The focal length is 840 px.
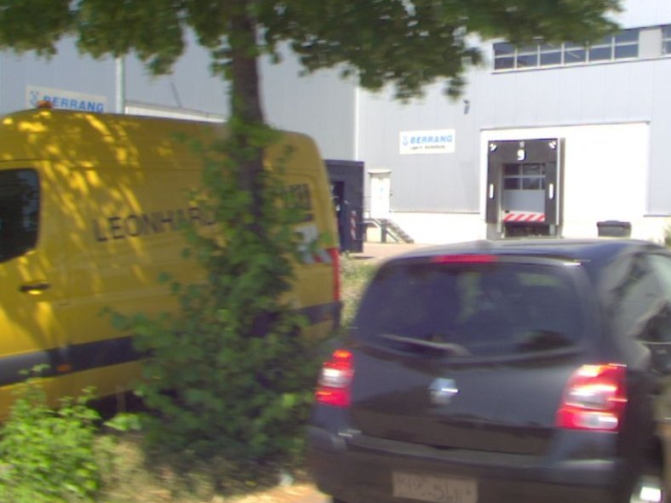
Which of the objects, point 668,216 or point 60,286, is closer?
point 60,286

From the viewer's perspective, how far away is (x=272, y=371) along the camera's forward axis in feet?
19.1

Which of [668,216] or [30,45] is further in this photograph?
[668,216]

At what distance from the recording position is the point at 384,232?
3828 centimetres

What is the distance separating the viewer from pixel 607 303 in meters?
3.45

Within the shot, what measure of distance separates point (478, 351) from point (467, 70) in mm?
2575

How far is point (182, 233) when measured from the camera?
755 centimetres

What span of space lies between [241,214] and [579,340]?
3.09m

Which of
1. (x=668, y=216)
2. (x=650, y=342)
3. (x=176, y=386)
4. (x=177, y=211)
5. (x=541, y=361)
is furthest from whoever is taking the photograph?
(x=668, y=216)

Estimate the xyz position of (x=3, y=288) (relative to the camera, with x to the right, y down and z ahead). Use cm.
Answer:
(-240, 26, 632)

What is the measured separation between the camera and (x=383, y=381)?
3.82 meters

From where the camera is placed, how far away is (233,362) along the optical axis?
18.0 ft

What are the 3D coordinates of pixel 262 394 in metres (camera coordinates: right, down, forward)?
(-0.50, 0.97, 5.95)

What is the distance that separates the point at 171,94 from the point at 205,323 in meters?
27.2

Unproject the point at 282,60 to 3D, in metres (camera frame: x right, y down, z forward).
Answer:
(-0.35, -1.22, 5.66)

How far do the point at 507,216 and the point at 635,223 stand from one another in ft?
19.2

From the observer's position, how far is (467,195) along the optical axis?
122ft

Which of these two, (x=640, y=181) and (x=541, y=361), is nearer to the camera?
(x=541, y=361)

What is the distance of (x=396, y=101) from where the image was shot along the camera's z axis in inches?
228

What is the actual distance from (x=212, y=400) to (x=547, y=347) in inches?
104

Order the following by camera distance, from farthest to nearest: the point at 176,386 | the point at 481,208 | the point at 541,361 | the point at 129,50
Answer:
1. the point at 481,208
2. the point at 176,386
3. the point at 129,50
4. the point at 541,361

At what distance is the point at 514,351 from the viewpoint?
3.42 metres

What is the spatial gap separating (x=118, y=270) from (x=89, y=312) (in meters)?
0.42
